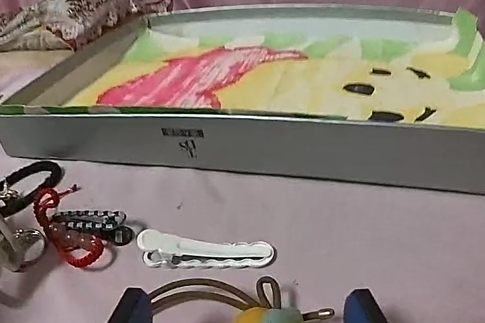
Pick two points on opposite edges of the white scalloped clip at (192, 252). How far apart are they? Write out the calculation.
Physical size ≈ 5.6 cm
Edges: (137, 246), (273, 262)
Size in pixels = sqrt((273 - 137)^2 + (262 - 246)^2) = 137 px
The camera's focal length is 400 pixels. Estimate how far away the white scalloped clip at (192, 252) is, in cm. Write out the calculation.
Distance from the camera = focal length * physical size / size in pixels = 400 * 5.6 / 137 = 16.4 cm
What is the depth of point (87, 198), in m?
0.211
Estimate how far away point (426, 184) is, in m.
0.181
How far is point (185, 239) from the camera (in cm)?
17.0
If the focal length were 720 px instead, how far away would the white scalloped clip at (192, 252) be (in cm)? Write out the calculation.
Distance from the camera = focal length * physical size / size in pixels = 720 * 5.6 / 137 = 29.4 cm
